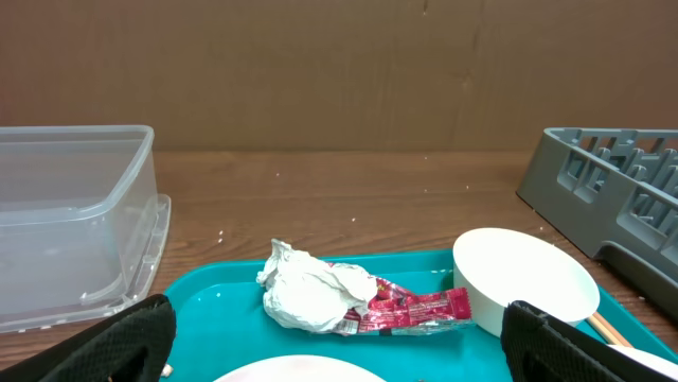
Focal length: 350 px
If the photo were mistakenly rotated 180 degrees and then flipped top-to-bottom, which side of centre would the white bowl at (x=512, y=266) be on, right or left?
left
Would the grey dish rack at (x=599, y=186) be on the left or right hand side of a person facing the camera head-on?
left
